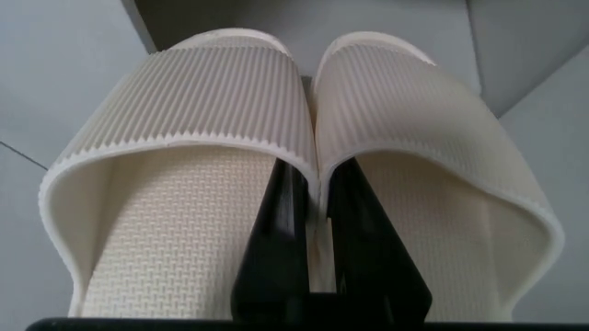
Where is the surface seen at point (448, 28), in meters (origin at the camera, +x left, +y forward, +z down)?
(-0.156, 0.294, -0.134)

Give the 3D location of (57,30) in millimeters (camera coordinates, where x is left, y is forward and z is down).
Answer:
(153, 194, -87)

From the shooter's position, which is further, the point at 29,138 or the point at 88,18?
the point at 29,138

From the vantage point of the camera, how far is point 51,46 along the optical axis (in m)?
0.207

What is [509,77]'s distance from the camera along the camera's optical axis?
0.224 meters

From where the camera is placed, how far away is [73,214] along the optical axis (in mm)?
109

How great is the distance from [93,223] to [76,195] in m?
0.017

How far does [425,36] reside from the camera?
0.286m

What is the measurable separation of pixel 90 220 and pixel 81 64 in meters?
0.160

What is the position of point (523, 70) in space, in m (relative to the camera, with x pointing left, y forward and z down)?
(-0.165, 0.211, -0.067)

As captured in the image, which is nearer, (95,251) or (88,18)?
(95,251)

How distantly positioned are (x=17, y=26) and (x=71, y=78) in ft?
0.154

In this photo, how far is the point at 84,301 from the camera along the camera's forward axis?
0.111m

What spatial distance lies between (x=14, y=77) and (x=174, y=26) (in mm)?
143

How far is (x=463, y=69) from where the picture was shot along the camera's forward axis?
28.0cm

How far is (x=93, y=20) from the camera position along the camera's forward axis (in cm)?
18.3

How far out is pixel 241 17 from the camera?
30.6 cm

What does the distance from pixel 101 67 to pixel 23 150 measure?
268mm

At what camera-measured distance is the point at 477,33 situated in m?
0.279

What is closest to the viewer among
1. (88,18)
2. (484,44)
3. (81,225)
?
(81,225)

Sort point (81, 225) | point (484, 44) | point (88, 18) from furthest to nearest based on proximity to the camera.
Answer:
1. point (484, 44)
2. point (88, 18)
3. point (81, 225)

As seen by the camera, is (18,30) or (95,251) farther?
(18,30)
